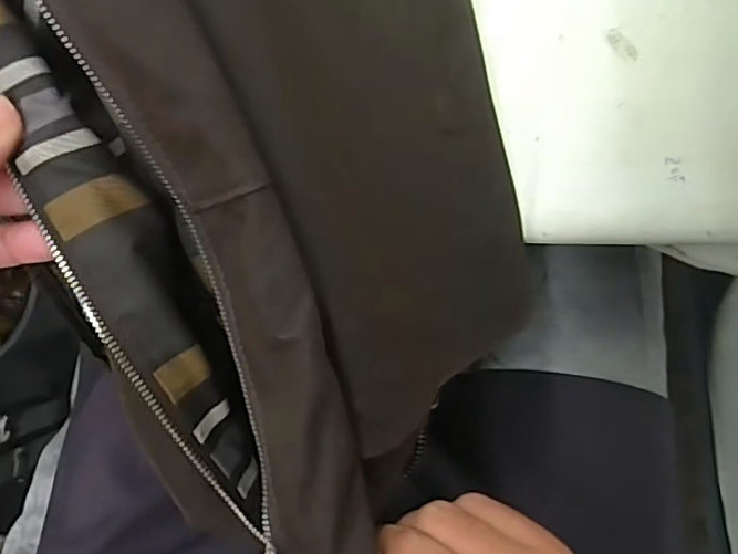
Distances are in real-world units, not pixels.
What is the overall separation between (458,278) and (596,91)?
5.25 inches

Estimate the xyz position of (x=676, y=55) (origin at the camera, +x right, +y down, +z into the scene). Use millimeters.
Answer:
(161, -116, 319)

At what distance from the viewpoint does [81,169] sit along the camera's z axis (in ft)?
0.69

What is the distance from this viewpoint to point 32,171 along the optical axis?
0.21 m

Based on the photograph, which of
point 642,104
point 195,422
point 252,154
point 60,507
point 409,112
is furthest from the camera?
point 60,507

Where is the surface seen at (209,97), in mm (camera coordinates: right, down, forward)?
(-50, -56, 193)

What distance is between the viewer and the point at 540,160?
310 mm

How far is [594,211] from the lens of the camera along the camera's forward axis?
12.20 inches

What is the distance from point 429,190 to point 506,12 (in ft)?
0.39

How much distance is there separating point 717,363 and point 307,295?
30.25 inches

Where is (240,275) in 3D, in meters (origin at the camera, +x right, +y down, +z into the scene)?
(-0.044, -0.001, 0.213)

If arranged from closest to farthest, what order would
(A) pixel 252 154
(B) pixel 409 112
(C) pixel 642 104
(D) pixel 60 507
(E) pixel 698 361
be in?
(A) pixel 252 154, (B) pixel 409 112, (C) pixel 642 104, (D) pixel 60 507, (E) pixel 698 361

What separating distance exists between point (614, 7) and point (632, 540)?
12.63 inches

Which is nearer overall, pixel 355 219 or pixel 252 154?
pixel 252 154

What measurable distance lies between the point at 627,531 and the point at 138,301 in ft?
1.12

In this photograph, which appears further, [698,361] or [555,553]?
[698,361]

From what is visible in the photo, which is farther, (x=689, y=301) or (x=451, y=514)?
(x=689, y=301)

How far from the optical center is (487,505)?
249 millimetres

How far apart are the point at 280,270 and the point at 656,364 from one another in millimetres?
343

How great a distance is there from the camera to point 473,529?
9.22 inches

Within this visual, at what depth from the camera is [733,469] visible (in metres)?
0.80

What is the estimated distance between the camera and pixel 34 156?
204mm

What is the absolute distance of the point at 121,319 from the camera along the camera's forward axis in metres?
0.22
